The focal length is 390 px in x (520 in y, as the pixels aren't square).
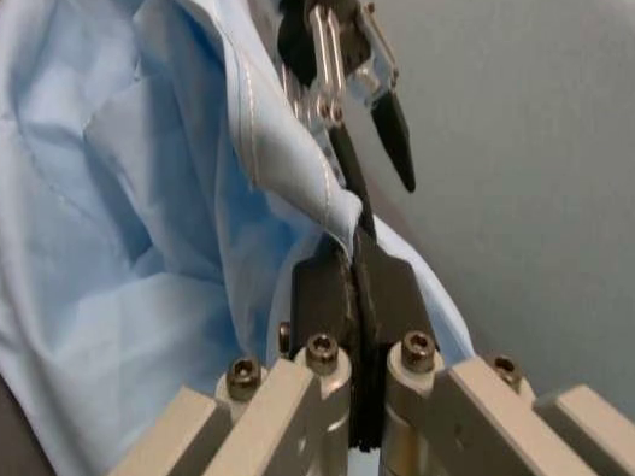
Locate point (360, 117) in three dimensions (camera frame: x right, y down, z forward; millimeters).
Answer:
(73, -153, 673)

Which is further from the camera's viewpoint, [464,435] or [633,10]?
[633,10]

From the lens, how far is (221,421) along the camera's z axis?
0.242ft

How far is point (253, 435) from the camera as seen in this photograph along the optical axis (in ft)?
0.21

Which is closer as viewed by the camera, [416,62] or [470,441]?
[470,441]

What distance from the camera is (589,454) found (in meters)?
0.06

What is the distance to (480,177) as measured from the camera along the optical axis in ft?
1.90

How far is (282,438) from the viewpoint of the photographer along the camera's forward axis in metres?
0.07

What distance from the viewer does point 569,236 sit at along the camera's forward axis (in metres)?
0.52

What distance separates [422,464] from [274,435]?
42 mm

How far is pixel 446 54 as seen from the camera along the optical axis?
593 millimetres

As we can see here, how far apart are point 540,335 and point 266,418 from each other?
58.3 centimetres

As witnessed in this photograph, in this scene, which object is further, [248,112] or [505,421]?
[248,112]

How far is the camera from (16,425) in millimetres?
196

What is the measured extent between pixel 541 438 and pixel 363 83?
26.2 centimetres

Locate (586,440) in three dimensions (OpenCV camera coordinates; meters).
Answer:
(0.043, 0.024, 0.063)

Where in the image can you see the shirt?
[81,204]

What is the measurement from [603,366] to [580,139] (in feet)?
0.73
